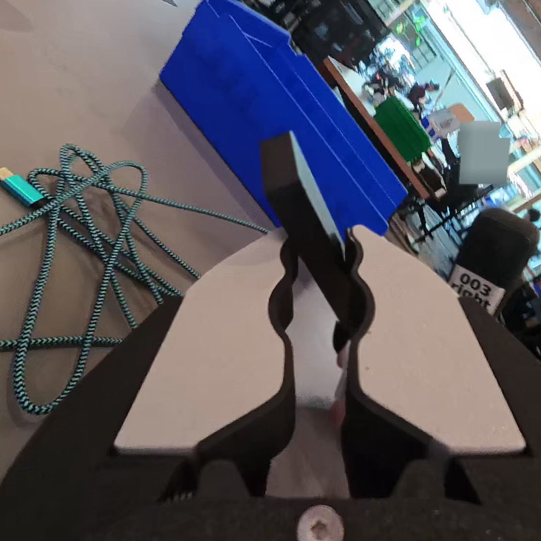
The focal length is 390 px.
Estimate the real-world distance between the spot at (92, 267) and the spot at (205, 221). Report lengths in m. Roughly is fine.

0.12 meters

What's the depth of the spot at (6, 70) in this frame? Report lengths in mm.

281 millimeters

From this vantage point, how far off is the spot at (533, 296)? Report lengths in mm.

2593 millimeters

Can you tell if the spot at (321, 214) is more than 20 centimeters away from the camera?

No

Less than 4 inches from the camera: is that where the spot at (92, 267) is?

No

